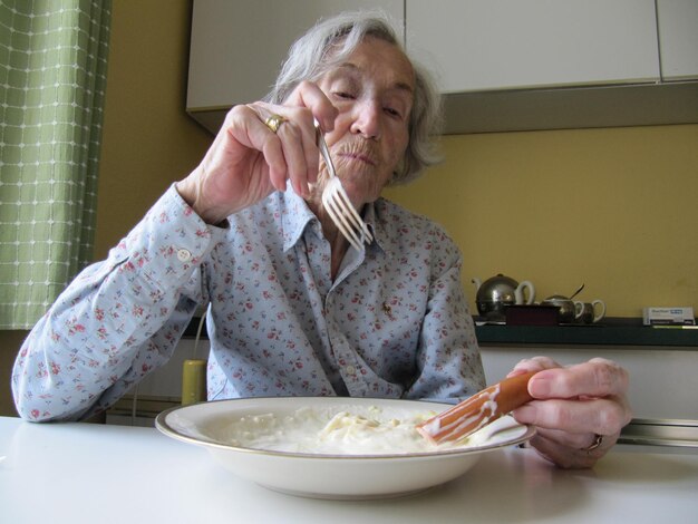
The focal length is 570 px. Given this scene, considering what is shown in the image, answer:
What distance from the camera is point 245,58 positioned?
2080 millimetres

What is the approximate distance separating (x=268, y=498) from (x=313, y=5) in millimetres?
1950

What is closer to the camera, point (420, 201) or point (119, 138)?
point (119, 138)

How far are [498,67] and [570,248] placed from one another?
2.50 feet

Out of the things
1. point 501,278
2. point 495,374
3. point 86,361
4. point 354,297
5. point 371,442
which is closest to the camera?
point 371,442

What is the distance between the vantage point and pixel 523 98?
195 cm

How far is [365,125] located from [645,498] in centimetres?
75

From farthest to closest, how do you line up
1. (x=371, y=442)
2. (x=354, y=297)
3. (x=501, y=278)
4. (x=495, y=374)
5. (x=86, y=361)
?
(x=501, y=278) > (x=495, y=374) > (x=354, y=297) > (x=86, y=361) > (x=371, y=442)

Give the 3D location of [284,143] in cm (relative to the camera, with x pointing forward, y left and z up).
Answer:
(67, 8, 14)

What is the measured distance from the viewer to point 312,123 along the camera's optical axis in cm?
71

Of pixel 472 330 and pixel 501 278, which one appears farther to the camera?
pixel 501 278

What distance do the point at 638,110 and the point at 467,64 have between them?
67cm

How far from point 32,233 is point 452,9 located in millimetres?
1482

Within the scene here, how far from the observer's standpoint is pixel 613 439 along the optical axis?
1.88 ft

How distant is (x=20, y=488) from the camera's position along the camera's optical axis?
45 cm

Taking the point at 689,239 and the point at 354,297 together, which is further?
the point at 689,239

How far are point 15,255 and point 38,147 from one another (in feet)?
0.85

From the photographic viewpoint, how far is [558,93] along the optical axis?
6.20 ft

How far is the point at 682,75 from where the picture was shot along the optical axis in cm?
176

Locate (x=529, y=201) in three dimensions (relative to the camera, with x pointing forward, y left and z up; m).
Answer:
(2.25, -0.72, 0.24)

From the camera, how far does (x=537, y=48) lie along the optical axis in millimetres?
1859

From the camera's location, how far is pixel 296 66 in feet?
3.68

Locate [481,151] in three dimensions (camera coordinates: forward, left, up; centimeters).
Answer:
(230, -54, 45)
